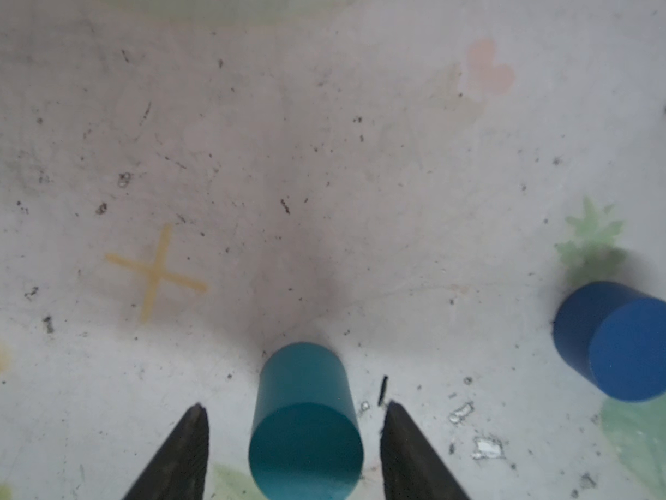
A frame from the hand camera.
the dark blue cylinder at (621, 334) offset from the fingertips along pointing direction (centimeters)	1.7
required lateral move for the dark blue cylinder at (621, 334)	right
Up/down (gripper camera) from the gripper axis to the dark blue cylinder at (621, 334)	up
end effector lateral offset to the teal cylinder at (304, 448) (centimeters)	right by 0.3
